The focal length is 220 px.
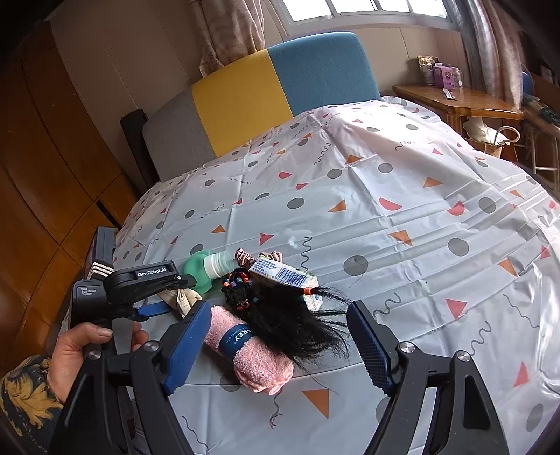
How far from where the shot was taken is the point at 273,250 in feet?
1.03

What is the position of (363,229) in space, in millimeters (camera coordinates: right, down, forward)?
(116, -21, 278)

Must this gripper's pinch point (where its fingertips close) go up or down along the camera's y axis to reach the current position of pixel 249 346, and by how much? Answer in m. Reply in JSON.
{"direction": "down", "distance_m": 0.061}

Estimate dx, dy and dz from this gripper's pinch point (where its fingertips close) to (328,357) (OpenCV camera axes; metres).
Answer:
(0.048, 0.074, 0.058)

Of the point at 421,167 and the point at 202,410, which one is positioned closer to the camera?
the point at 202,410

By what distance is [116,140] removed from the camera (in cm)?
106.1

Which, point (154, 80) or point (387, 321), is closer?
point (387, 321)

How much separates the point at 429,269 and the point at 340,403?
172 mm

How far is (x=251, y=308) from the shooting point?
21.8cm

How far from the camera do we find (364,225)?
28.1 centimetres

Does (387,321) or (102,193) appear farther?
(102,193)

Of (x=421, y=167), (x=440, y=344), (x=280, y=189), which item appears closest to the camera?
(x=440, y=344)

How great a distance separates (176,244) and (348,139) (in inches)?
17.01

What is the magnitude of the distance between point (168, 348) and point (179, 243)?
0.39 m

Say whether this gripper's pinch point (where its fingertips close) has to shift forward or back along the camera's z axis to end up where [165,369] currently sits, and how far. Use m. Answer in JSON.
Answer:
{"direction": "back", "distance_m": 0.065}

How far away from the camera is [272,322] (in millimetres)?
184

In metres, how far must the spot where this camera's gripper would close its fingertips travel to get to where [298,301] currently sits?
0.07

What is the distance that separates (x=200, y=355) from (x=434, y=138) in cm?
56.6

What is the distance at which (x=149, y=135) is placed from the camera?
868 mm

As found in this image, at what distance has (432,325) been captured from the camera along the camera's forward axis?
163 mm

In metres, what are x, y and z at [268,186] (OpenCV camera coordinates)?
(-0.021, -0.126, 0.461)

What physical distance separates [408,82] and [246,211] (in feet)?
3.84

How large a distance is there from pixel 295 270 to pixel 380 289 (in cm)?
9.7

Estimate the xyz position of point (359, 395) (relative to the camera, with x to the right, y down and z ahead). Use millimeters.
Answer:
(73, 136, 149)

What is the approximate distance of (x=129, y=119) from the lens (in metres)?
0.86

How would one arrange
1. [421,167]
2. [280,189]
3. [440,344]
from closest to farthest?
1. [440,344]
2. [421,167]
3. [280,189]

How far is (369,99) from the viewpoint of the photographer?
0.65 m
